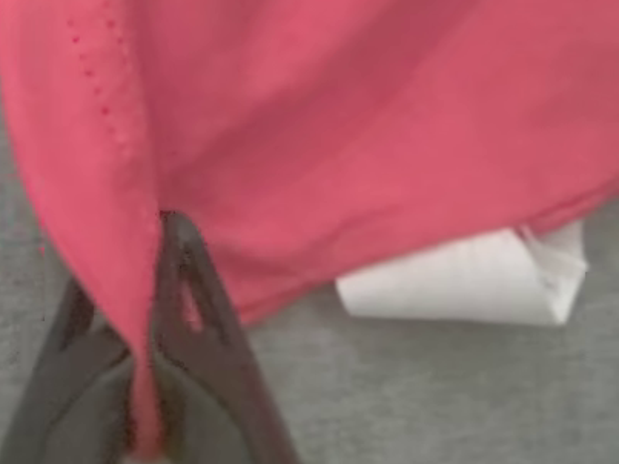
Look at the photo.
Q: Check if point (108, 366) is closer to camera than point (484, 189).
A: Yes
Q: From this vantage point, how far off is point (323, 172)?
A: Maybe 5 inches.
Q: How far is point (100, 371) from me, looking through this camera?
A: Roughly 3 inches from the viewpoint.
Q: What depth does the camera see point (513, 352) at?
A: The depth is 5 inches.
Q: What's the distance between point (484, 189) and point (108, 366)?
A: The distance is about 3 inches.
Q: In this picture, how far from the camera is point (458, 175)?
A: Roughly 5 inches.
